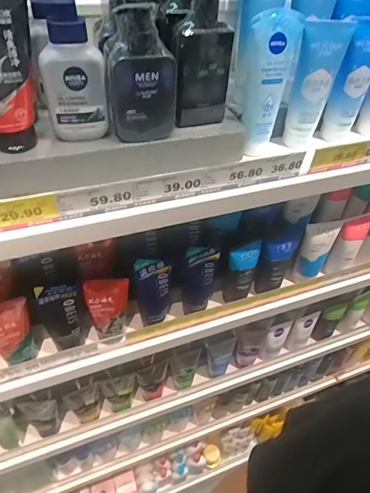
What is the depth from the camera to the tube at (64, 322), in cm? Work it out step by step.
Opposite edges: (52, 286), (72, 348)
Real size across the view ≈ 10.0 cm
Apparent size = √((72 − 52)² + (348 − 286)²) = 65 px
Focal length ≈ 370 px
Depth = focal length × real size / apparent size = 370 × 10.0 / 65 = 56.9 cm
